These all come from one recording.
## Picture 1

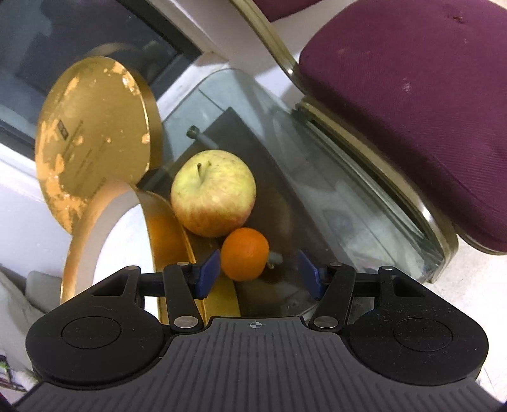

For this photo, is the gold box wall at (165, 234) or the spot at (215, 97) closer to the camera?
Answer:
gold box wall at (165, 234)
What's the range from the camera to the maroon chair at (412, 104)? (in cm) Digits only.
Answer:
16.9
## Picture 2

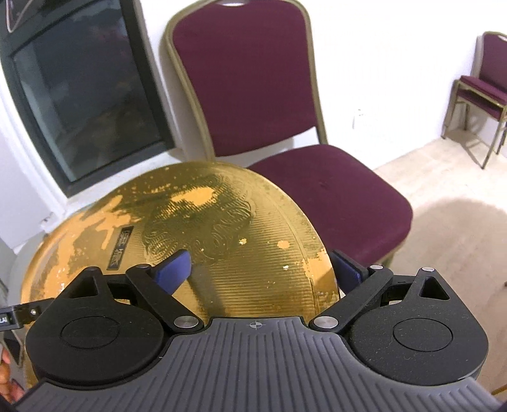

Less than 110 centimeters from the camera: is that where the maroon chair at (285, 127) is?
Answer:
yep
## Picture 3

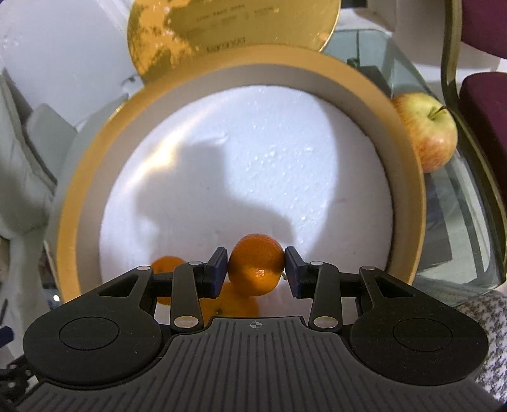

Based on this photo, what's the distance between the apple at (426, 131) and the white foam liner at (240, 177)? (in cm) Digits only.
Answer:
18.2
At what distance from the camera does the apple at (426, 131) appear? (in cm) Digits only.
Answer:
15.8
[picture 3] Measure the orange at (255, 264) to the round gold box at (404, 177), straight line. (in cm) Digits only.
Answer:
12.5
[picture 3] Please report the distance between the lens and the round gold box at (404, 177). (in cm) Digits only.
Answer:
15.4
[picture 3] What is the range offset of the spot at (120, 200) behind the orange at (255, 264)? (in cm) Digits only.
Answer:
15.6
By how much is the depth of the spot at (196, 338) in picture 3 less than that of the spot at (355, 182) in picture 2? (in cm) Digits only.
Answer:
50.3
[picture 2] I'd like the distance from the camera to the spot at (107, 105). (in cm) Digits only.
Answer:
59.9
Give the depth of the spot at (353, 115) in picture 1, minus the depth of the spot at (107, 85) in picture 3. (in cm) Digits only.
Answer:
-19.2
